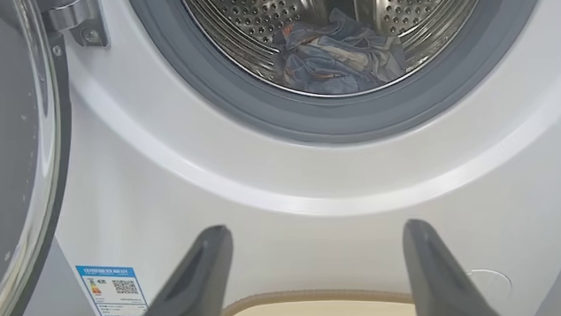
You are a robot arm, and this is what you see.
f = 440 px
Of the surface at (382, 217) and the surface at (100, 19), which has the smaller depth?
The surface at (100, 19).
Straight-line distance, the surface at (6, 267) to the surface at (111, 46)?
7.9 in.
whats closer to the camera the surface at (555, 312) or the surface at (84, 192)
The surface at (84, 192).
